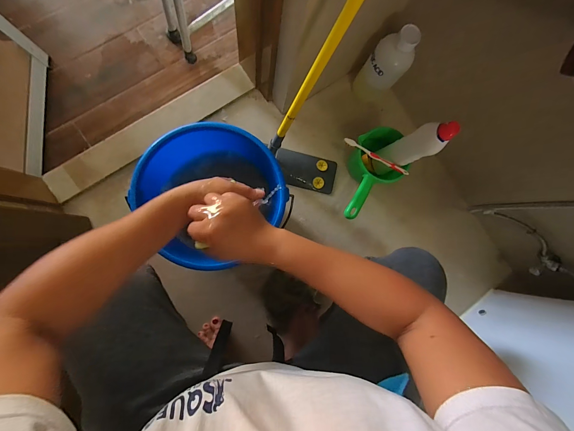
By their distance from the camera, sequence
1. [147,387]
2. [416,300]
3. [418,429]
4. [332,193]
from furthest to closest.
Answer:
1. [332,193]
2. [147,387]
3. [416,300]
4. [418,429]

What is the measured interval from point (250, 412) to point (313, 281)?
150 millimetres

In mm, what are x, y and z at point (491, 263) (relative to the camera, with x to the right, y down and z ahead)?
(603, 142, 785)

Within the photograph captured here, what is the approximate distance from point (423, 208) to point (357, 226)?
19.7 cm

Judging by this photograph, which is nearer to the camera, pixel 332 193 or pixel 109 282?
pixel 109 282

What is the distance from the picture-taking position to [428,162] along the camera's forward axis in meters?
0.73

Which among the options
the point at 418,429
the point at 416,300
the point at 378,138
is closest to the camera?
the point at 418,429

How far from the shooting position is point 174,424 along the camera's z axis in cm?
20.0

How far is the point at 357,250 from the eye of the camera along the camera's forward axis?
0.75 metres

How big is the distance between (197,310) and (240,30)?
2.264 feet

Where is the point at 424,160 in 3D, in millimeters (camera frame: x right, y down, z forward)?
(381, -152, 733)

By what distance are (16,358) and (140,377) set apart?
19.7cm

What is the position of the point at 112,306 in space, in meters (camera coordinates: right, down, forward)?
(-0.271, 0.141, 0.414)

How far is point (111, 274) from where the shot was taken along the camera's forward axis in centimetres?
30.0

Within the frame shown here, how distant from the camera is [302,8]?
0.41m

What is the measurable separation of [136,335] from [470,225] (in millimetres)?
866

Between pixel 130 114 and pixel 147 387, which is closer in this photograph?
pixel 147 387

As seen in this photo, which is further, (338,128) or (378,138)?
(338,128)

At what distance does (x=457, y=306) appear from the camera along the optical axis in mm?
796

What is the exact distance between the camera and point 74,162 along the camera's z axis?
65.9 centimetres

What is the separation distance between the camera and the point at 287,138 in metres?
0.75

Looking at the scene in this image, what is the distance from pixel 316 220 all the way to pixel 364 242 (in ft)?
0.49

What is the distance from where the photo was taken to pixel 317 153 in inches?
29.55
